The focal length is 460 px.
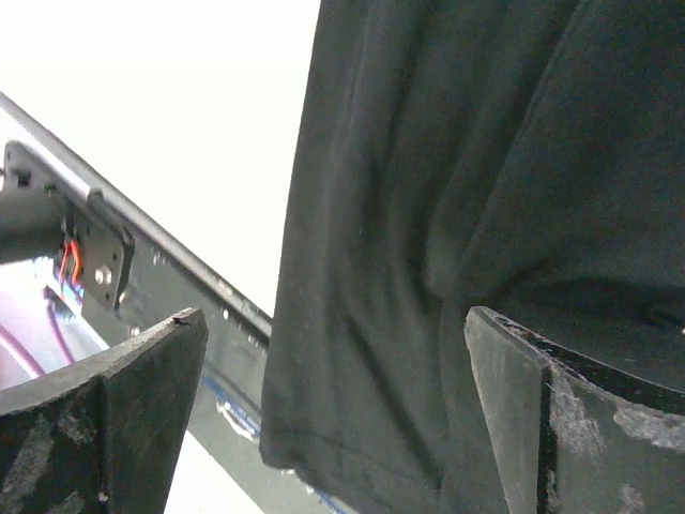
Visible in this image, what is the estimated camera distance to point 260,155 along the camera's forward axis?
10.43 inches

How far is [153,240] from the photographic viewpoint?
0.329m

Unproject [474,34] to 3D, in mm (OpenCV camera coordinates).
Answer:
(53, -89, 186)

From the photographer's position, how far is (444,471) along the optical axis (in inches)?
9.54

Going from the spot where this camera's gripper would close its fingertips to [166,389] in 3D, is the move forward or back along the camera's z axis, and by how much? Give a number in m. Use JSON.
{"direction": "back", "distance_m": 0.034}

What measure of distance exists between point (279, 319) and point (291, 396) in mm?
52

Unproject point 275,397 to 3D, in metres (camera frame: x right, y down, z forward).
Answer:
(-0.044, 0.092, 0.299)

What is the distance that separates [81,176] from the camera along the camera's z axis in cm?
34.9

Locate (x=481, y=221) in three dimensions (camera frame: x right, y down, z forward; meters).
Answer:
(0.059, -0.015, 0.199)

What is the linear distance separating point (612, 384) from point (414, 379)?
0.540 ft

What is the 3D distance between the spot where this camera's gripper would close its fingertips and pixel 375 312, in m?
0.098

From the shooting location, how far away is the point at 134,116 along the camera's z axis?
12.33 inches

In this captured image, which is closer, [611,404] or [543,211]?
[611,404]

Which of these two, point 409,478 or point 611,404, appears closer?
point 611,404

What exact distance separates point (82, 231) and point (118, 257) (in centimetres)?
4.7

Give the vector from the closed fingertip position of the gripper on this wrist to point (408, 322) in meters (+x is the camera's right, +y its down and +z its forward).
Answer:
(0.035, 0.013, 0.086)

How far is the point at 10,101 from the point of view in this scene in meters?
0.396

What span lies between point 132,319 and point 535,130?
32.4 cm

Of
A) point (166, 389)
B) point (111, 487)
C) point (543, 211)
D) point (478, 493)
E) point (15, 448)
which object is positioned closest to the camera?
point (15, 448)

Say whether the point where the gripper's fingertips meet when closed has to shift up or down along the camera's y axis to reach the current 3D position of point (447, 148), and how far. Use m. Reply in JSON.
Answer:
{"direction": "up", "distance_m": 0.068}

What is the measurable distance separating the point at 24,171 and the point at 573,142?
0.413 metres

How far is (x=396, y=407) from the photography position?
253mm

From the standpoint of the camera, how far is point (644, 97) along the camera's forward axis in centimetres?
15.8

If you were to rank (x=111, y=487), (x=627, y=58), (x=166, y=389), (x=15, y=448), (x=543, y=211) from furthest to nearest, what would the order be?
(x=543, y=211), (x=627, y=58), (x=166, y=389), (x=111, y=487), (x=15, y=448)

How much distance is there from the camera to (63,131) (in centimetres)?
36.0

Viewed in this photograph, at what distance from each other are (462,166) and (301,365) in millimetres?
153

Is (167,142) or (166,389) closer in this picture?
(166,389)
